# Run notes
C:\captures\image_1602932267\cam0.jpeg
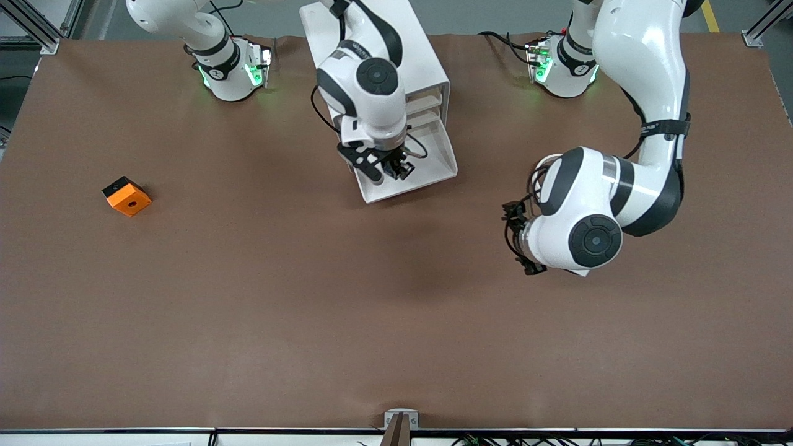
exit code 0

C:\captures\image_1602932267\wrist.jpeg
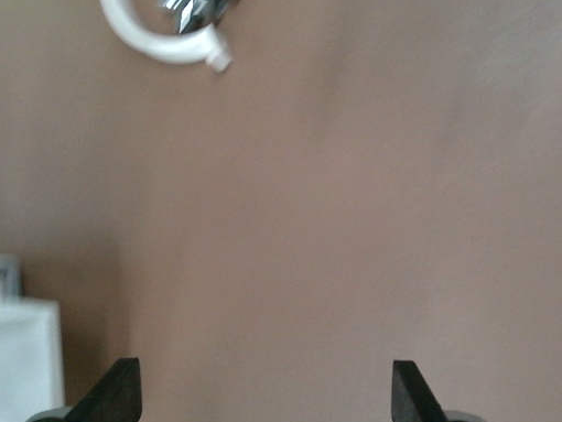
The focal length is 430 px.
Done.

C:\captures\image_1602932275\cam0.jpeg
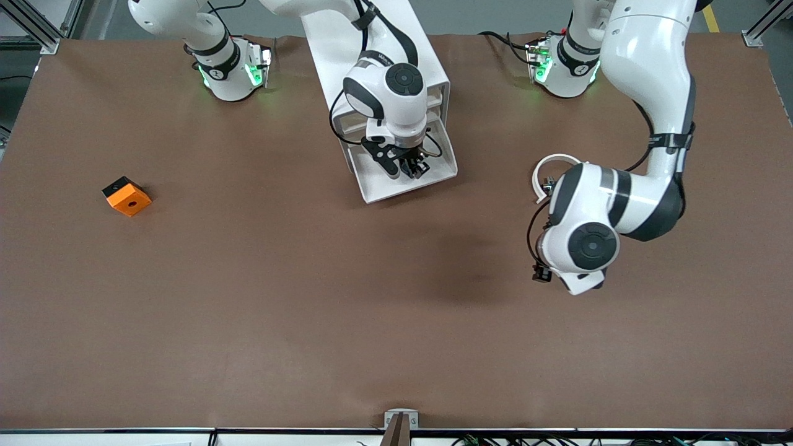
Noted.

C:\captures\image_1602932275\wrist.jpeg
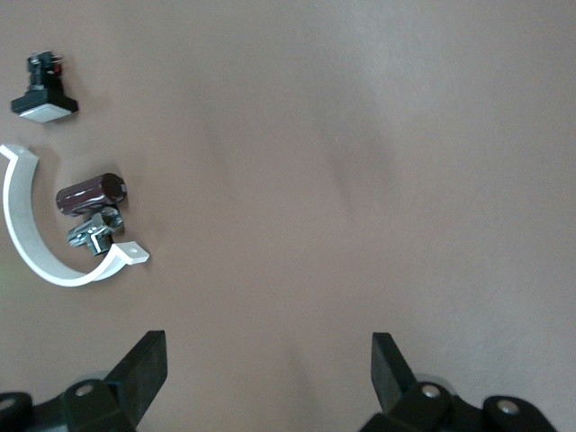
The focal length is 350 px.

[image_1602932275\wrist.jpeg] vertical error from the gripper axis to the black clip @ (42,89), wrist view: 171 millimetres up
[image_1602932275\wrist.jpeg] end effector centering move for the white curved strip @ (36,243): 268 millimetres to the left, 18 millimetres up
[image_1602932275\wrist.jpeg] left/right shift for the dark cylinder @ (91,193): 175 millimetres to the left
